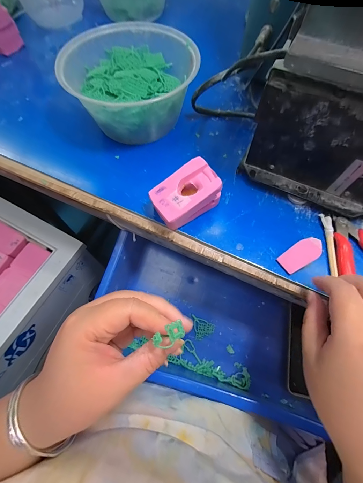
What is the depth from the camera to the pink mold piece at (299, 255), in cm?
23.8
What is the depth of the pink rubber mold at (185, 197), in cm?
26.0
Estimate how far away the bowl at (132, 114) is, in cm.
31.0
